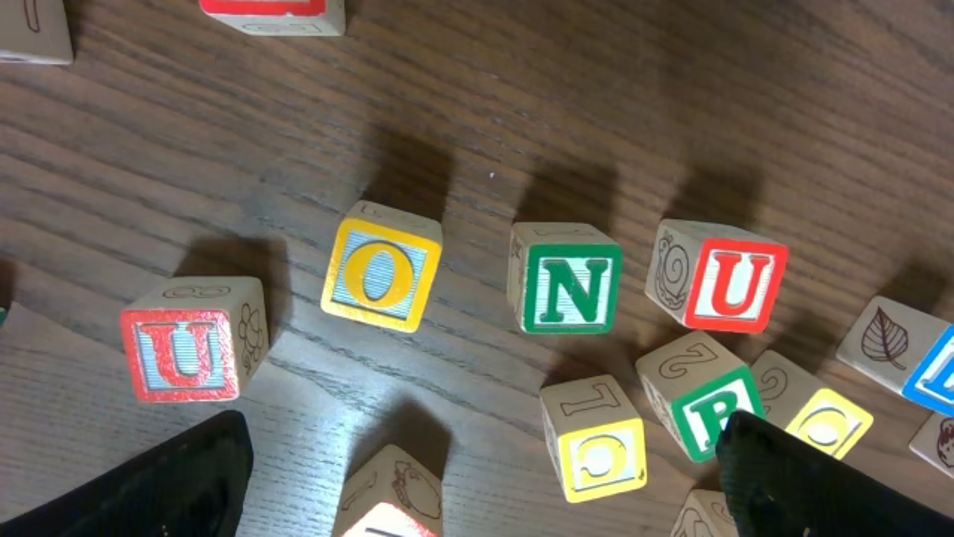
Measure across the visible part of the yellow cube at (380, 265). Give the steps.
True span ≈ 2.9 cm
Edge pixels: (333, 253), (432, 280)
Span in the image = √((432 − 333)² + (280 − 253)²) = 103 px
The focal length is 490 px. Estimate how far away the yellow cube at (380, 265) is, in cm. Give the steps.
Depth = focal length × true span ÷ span in the image = 490 × 2.9 ÷ 103 = 13.8 cm
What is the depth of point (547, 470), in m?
0.204
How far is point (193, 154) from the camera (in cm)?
15.3
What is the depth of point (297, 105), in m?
0.152
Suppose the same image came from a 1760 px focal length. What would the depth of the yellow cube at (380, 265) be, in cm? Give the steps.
Depth = focal length × true span ÷ span in the image = 1760 × 2.9 ÷ 103 = 49.6 cm
